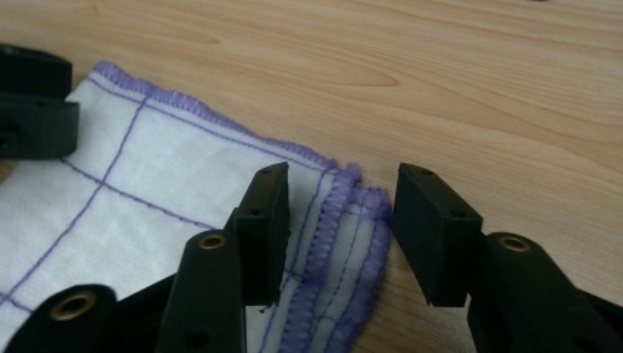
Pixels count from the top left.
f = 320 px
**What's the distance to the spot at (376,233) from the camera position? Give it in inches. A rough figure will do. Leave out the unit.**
4

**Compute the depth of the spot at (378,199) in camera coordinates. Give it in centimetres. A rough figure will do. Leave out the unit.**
11

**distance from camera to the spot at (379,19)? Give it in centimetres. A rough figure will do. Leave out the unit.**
16

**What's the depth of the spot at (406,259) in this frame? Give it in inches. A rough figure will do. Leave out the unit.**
4

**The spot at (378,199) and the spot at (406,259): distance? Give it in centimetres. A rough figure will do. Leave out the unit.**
2

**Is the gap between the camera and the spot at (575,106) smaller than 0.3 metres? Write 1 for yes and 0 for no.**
1

